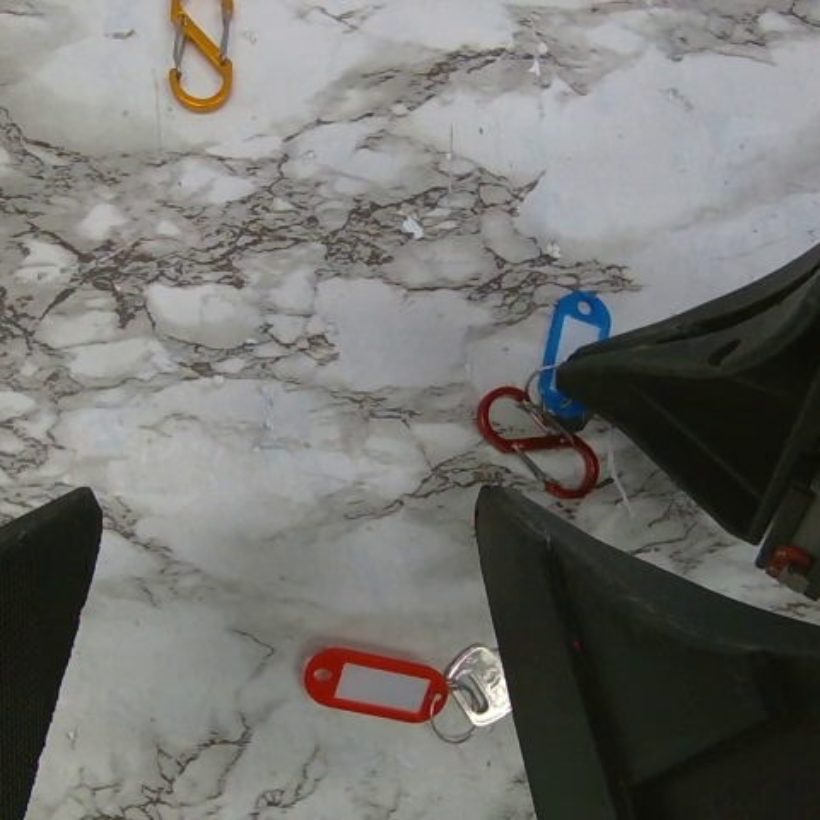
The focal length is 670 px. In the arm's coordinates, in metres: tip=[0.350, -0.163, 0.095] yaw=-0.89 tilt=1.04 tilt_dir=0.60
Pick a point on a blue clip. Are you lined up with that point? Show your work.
Blue clip: at (581, 306)
Where the gripper would land if lowered straight down: (267, 510)
Error right in the image ≈ 0.118 m
Error up in the image ≈ 0.076 m
Image right, in the arm's axes = (cos(yaw), sin(yaw)) = (cos(-0.89), sin(-0.89)) = (0.629, -0.777)
Image up, in the arm's axes = (-sin(yaw), cos(yaw)) = (0.777, 0.629)
Move = error right × image right + error up × image up = 0.118 × (0.629, -0.777) + 0.076 × (0.777, 0.629) = (0.133, -0.044) m
Target = tip + move = (0.350, -0.163) + (0.133, -0.044) = (0.483, -0.207) m
Distance to move = √(0.133² + (-0.044)²) = 0.140 m
Lined up (within 0.02 m)? 0.140 ≥ 0.02, so no
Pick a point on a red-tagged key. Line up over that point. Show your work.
Red-tagged key: at (345, 679)
Where the gripper would land if lowered straight down: (267, 510)
Error right in the image ≈ 0.026 m
Error up in the image ≈ -0.056 m
Image right, in the arm's axes = (cos(yaw), sin(yaw)) = (cos(-0.89), sin(-0.89)) = (0.629, -0.777)
Image up, in the arm's axes = (-sin(yaw), cos(yaw)) = (0.777, 0.629)
Move = error right × image right + error up × image up = 0.026 × (0.629, -0.777) + (-0.056) × (0.777, 0.629) = (-0.027, -0.055) m
Target = tip + move = (0.350, -0.163) + (-0.027, -0.055) = (0.323, -0.218) m
Distance to move = √((-0.027)² + (-0.055)²) = 0.061 m
Already lined up (within 0.02 m)? 0.061 ≥ 0.02, so no
